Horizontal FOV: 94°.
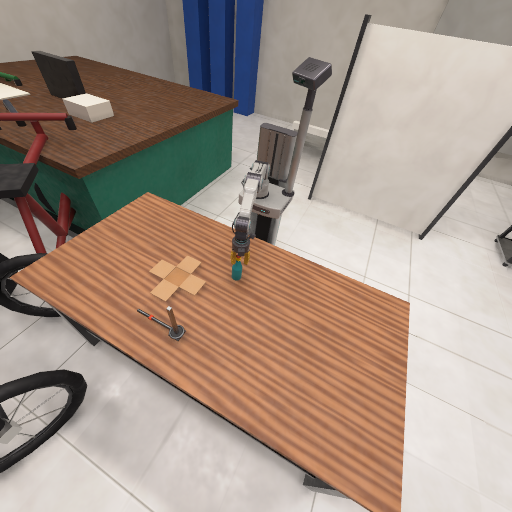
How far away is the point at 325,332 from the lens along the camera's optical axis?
116.5 cm

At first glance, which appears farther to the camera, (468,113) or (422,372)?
(468,113)

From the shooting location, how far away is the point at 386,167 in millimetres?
2689

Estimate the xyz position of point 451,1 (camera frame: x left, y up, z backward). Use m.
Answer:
(-2.729, 3.553, -3.305)

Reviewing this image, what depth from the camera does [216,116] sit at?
2.902 metres

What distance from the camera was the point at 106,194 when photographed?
1987mm

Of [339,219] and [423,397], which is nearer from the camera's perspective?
[423,397]

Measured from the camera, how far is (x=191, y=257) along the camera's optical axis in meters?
1.382

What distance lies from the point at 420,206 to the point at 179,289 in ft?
9.526

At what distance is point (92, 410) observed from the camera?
149.0 cm

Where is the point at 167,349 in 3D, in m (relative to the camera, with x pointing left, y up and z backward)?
(0.386, -0.408, -1.033)

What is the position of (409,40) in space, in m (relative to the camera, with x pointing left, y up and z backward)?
(-1.301, 1.827, -2.006)

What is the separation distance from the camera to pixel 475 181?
4.333m

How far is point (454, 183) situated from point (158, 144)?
3.053 metres

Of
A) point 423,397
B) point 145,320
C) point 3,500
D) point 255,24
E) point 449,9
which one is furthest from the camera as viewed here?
point 255,24

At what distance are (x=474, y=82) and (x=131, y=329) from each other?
123.47 inches

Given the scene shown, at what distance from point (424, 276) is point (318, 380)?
7.336ft

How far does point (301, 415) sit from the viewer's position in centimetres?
91.9

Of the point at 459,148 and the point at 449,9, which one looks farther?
the point at 449,9

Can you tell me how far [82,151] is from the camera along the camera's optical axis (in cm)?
181.5

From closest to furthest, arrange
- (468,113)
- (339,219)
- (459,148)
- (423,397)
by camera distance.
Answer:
(423,397) < (468,113) < (459,148) < (339,219)

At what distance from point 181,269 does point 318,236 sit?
1.943 meters

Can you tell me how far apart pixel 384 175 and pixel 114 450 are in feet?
11.134
